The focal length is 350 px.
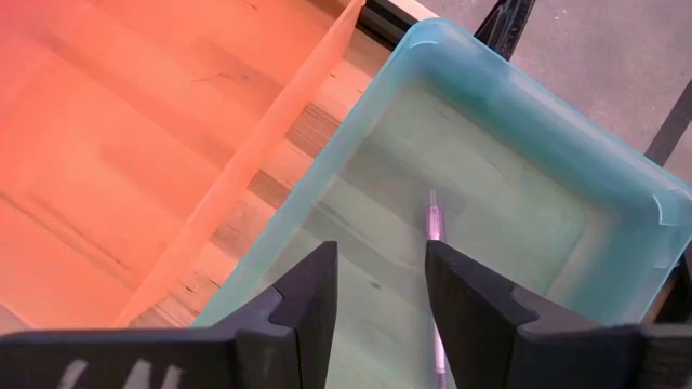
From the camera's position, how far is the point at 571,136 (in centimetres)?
21.0

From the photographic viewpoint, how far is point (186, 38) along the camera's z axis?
25.1cm

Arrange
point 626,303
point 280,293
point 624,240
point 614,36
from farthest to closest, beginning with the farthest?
point 614,36 > point 624,240 > point 626,303 > point 280,293

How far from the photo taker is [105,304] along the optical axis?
23.3 centimetres

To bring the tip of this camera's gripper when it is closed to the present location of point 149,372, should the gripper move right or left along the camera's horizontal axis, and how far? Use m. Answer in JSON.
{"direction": "left", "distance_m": 0.032}

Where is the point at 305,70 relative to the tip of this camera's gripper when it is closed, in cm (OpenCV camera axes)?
(-3.9, -9.1, 9.5)

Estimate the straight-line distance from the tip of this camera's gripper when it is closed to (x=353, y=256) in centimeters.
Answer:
13.6

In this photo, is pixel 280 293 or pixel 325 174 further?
pixel 325 174

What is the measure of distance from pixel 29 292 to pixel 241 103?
0.190 m

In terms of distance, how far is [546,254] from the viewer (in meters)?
0.247

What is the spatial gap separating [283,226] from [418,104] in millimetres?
130

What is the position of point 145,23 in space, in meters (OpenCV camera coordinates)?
(-0.151, -0.125, 0.251)

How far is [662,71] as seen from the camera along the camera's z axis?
116.1 cm

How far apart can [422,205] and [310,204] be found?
7.8cm

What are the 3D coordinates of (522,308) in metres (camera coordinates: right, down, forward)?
(0.031, 0.021, 0.064)

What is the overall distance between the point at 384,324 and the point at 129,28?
278 millimetres

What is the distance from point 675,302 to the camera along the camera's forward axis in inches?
9.39

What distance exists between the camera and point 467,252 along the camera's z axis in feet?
0.807

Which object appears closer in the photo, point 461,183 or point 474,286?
point 474,286

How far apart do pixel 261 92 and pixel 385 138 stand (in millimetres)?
95

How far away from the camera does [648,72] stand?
1.159m

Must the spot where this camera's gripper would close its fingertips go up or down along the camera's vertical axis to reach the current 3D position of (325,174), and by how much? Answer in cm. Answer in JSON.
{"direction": "up", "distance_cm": 3.3}

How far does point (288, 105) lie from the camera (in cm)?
22.3

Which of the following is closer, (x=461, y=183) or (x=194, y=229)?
(x=194, y=229)

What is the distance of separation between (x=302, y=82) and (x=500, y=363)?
0.623ft

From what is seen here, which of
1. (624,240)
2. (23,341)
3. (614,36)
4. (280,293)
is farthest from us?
(614,36)

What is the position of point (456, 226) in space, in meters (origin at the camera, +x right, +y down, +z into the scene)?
(0.073, 0.022, 0.247)
